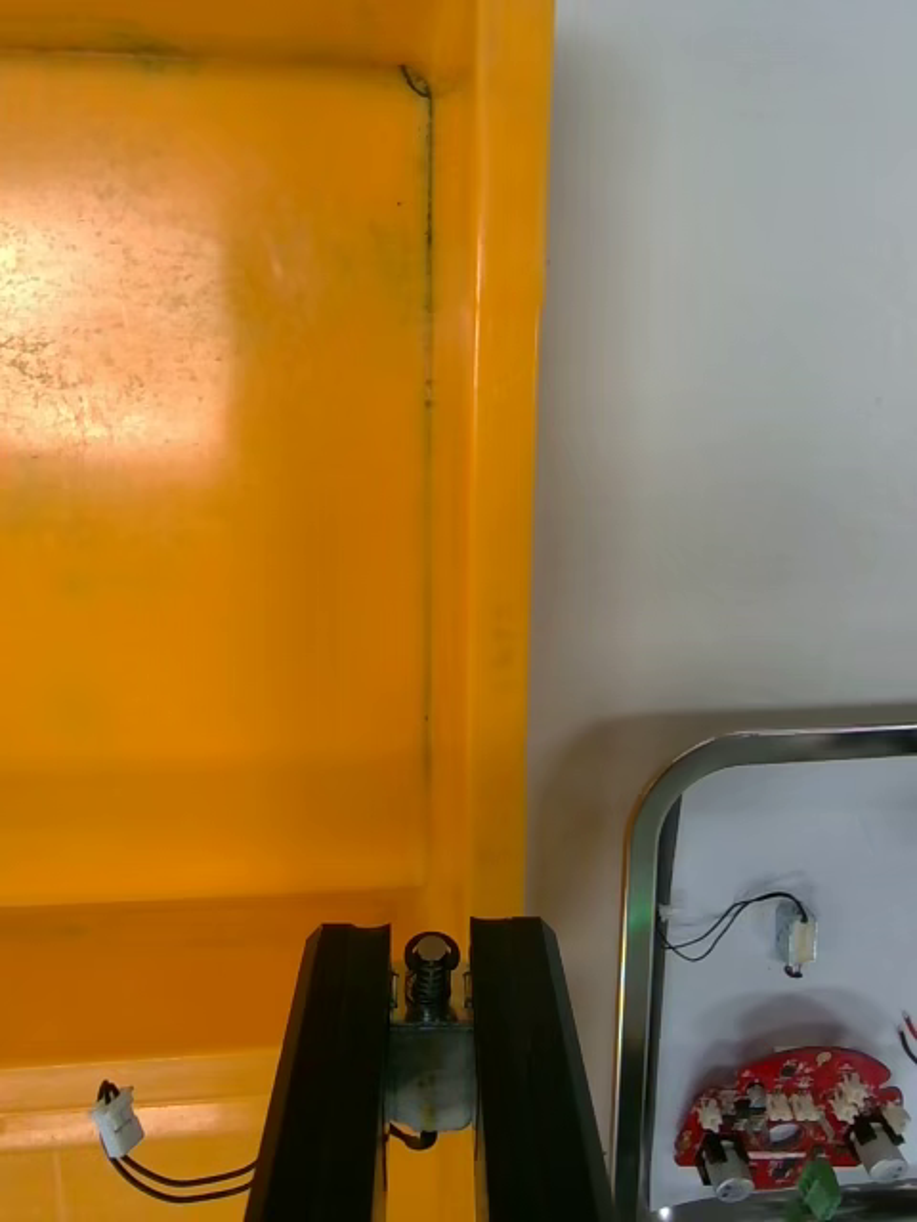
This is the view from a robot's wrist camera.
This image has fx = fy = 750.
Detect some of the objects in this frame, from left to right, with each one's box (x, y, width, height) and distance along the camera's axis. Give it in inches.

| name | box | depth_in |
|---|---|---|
| orange plastic bin | [0, 0, 552, 1222] | 8.8 |
| metal tray | [611, 720, 306, 502] | 9.7 |
| red circuit board | [674, 1046, 228, 144] | 11.5 |

